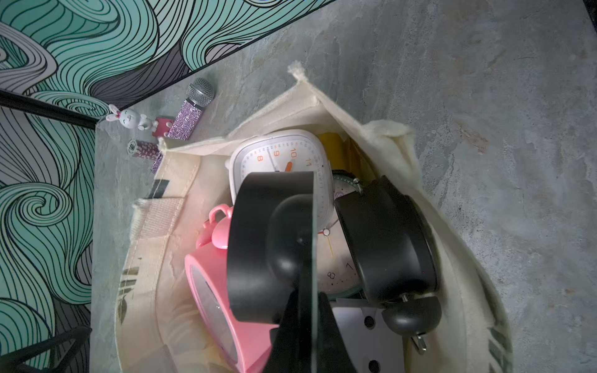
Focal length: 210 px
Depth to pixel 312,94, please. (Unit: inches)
Approx. 5.0 in.

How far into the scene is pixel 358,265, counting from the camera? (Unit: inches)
Approx. 5.0 in.

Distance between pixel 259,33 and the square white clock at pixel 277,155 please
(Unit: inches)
Approx. 16.7 in.

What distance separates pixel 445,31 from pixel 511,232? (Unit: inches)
Approx. 11.6 in.

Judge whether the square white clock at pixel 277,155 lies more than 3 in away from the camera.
Yes.

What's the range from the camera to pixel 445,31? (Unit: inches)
Approx. 13.0 in.

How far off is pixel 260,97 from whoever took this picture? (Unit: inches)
Approx. 17.4 in.

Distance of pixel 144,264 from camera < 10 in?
Yes.

